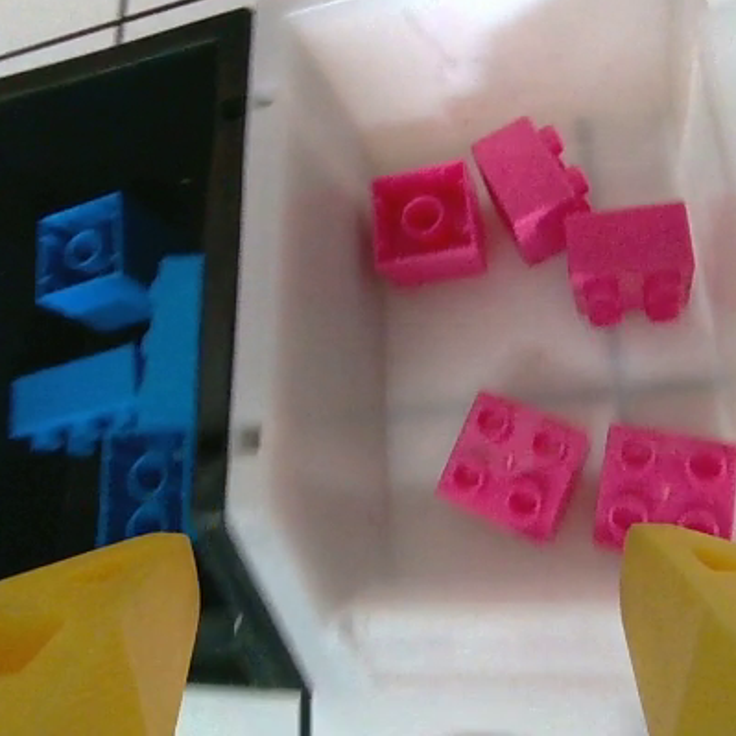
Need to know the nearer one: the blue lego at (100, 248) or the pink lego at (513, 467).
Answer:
pink lego
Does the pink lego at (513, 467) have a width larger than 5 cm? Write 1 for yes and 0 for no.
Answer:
0
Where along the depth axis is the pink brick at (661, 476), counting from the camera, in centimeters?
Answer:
18.0
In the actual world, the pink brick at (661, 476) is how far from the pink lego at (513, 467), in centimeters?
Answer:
3.7
